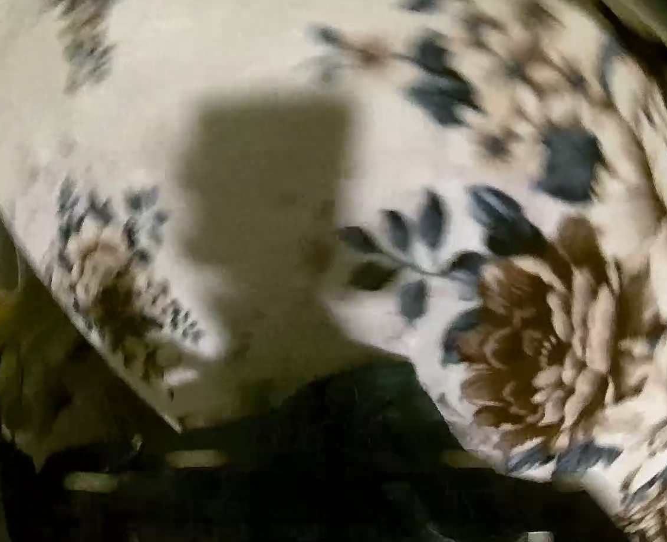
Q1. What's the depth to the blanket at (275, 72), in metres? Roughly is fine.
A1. Its depth is about 0.18 m.

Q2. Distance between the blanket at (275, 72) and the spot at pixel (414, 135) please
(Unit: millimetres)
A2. Straight line: 84 mm.

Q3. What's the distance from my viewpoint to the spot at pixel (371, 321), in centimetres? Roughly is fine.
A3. It's roughly 20 cm from the lens.

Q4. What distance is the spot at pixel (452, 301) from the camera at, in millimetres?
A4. I'd estimate 182 mm.

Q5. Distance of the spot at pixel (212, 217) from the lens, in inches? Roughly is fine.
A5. 9 in or so.

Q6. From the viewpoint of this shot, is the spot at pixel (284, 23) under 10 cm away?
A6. no

